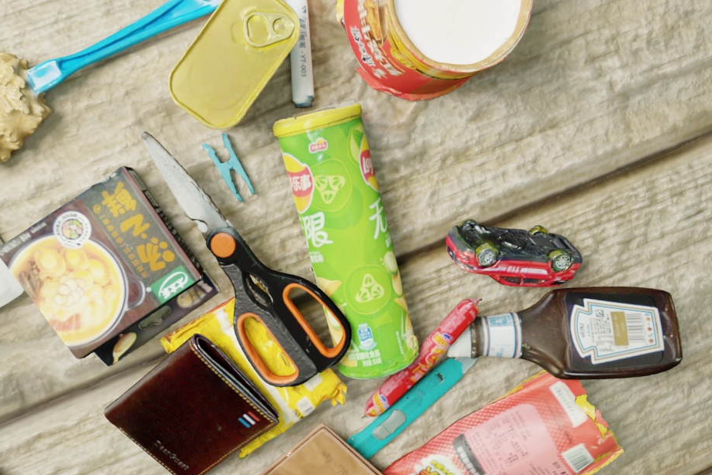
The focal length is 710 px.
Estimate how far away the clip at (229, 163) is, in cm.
57.1
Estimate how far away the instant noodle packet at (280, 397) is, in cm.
58.7
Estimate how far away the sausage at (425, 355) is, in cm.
60.6
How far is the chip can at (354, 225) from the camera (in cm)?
57.1
